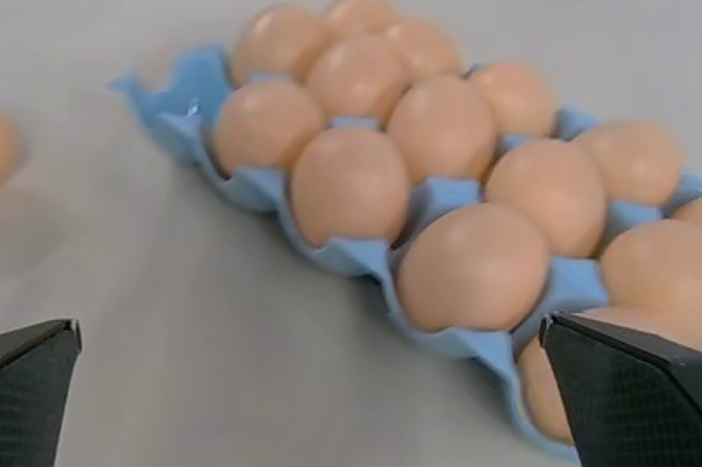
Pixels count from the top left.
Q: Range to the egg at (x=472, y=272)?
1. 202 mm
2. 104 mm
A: 1
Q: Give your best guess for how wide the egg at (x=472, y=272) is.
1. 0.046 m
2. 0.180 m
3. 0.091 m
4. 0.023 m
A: 1
